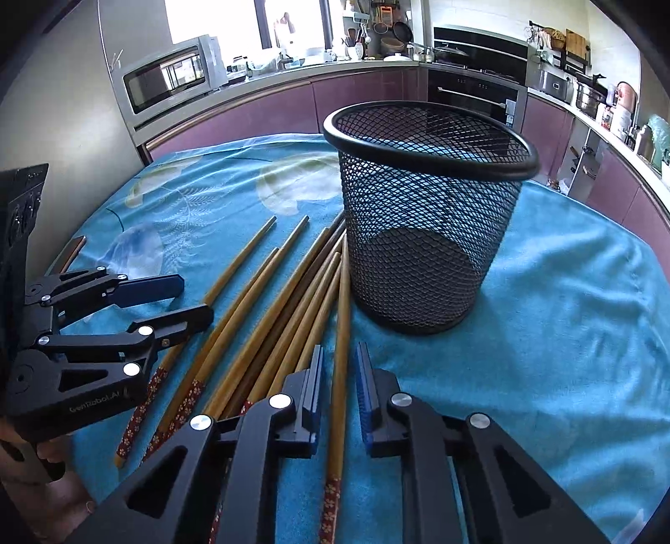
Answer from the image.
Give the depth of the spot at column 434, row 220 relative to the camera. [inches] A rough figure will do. Approx. 3 in.
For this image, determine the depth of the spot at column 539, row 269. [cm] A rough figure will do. Approx. 15 cm.
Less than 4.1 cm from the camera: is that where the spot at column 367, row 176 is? No.
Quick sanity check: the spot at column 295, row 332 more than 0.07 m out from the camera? Yes.
